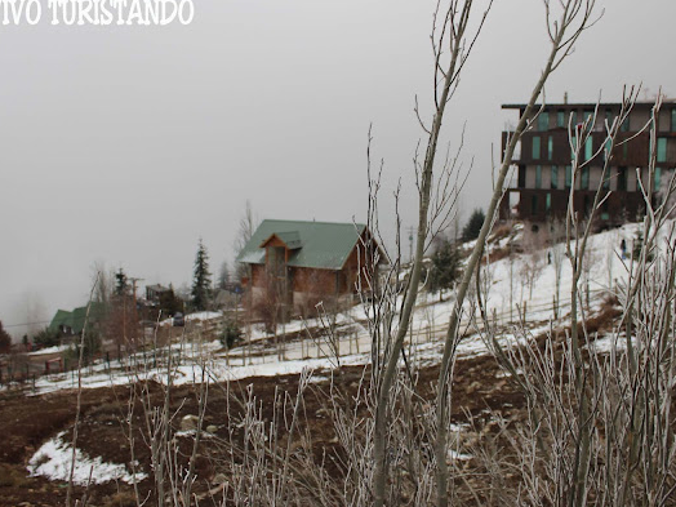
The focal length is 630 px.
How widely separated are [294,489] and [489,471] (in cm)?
82

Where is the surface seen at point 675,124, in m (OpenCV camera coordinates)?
(17.78, -6.80, 32.39)

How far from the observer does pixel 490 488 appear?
8.73 ft

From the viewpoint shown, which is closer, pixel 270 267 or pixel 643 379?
pixel 643 379

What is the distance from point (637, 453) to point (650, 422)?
0.14 m

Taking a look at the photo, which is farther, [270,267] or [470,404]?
[270,267]

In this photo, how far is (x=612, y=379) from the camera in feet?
7.64

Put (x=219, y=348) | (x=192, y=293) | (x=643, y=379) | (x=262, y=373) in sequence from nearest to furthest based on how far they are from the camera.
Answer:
1. (x=643, y=379)
2. (x=262, y=373)
3. (x=219, y=348)
4. (x=192, y=293)

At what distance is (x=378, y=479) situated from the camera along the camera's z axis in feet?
6.03

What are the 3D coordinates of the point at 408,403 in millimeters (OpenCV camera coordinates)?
(249, 530, 2214)

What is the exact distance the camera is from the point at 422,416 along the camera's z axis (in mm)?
2418

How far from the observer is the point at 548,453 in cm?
238

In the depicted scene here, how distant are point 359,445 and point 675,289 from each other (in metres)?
1.25

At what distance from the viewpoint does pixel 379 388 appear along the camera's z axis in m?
1.89

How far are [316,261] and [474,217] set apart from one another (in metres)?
23.2

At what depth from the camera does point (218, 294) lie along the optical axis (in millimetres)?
33361

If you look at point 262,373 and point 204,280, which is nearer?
point 262,373

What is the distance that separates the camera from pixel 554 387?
2.14 m

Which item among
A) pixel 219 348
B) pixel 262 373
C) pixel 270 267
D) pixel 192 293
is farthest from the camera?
pixel 192 293

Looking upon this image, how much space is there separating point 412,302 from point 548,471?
1.15 meters

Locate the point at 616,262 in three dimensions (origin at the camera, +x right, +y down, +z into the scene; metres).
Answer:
(11.68, 0.38, 25.95)

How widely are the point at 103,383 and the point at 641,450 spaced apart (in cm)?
1829

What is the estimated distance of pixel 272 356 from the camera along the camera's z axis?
21036mm
